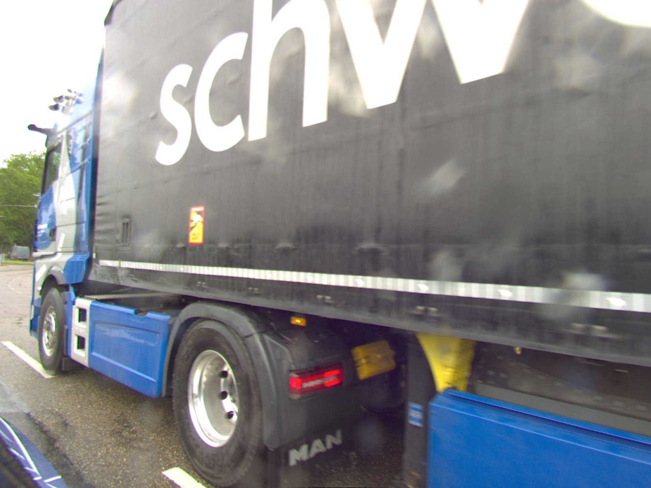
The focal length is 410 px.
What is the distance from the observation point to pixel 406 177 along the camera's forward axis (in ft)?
5.49

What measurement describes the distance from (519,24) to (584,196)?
63cm

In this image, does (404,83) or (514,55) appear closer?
(514,55)

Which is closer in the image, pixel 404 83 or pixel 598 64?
pixel 598 64

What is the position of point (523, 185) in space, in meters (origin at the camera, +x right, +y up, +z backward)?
(0.68, 0.20, -1.38)

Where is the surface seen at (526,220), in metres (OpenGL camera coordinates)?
(0.69, 0.08, -1.37)

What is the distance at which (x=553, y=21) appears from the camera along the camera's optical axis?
1327mm

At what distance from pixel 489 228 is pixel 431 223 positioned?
0.80 ft

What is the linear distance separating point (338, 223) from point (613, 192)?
3.58 ft

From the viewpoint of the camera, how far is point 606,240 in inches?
47.4

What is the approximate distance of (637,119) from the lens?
1.13m

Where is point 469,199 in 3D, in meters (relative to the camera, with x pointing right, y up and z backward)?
(0.54, 0.16, -1.51)

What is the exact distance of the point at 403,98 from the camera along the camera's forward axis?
171cm

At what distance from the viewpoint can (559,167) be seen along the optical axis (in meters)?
1.27

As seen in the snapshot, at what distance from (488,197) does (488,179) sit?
0.20ft

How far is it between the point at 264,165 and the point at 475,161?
4.01ft

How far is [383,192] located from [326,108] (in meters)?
0.56

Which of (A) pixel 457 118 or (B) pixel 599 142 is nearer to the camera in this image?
(B) pixel 599 142

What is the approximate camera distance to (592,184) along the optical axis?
1224 millimetres

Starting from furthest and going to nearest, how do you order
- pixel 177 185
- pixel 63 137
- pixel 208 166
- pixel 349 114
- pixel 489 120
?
pixel 63 137, pixel 177 185, pixel 208 166, pixel 349 114, pixel 489 120

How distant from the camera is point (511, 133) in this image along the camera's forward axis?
4.52 ft

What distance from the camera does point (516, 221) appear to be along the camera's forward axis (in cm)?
136

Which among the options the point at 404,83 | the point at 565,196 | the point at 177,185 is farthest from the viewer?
the point at 177,185
